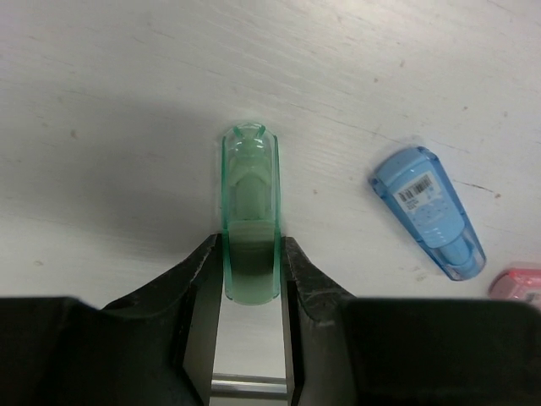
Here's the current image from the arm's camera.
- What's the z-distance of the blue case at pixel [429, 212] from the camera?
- roughly 139 mm
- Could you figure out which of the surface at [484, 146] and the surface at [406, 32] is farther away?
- the surface at [484, 146]
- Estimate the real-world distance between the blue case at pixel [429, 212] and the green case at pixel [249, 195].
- roughly 76 mm
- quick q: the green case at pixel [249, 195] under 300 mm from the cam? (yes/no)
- yes
